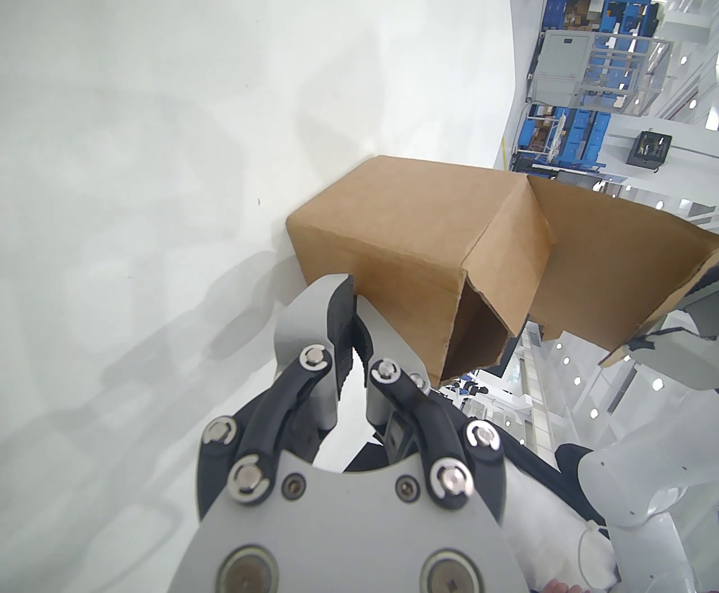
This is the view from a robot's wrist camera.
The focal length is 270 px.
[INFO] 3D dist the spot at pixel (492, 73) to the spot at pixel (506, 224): 34 cm
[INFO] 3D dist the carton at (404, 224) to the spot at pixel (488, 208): 4 cm
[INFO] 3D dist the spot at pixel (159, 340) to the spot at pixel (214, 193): 5 cm
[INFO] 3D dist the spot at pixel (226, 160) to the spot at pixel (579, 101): 695 cm
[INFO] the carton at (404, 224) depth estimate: 11 cm
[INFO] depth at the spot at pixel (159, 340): 9 cm
